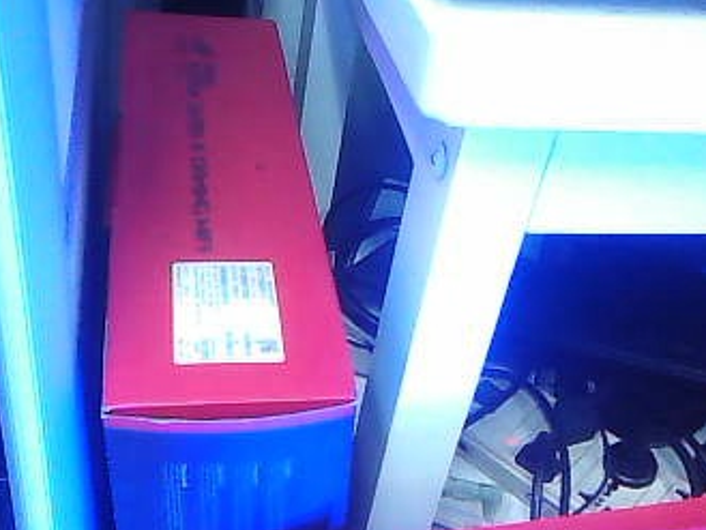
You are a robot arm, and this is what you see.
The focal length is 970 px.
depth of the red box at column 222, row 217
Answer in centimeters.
Looks like 52.0 centimeters.

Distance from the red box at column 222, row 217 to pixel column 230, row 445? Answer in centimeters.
About 14.0 centimeters.

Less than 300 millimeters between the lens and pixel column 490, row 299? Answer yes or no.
No

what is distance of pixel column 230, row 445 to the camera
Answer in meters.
It's roughly 0.430 meters from the lens.

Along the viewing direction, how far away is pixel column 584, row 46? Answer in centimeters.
33.7 centimeters.

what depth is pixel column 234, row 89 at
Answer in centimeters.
Depth: 63.0 centimeters.

